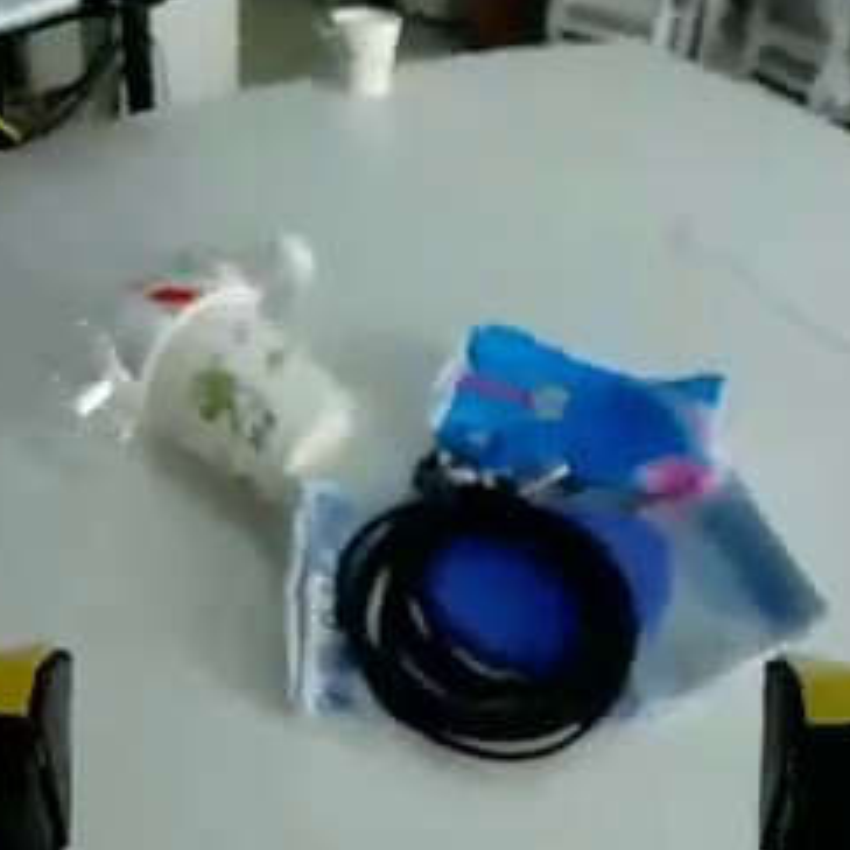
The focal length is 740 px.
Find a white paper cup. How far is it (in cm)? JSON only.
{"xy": [239, 393], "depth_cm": 29.4}
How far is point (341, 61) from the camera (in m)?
0.743
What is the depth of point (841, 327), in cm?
47.7
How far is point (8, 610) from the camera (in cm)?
25.3
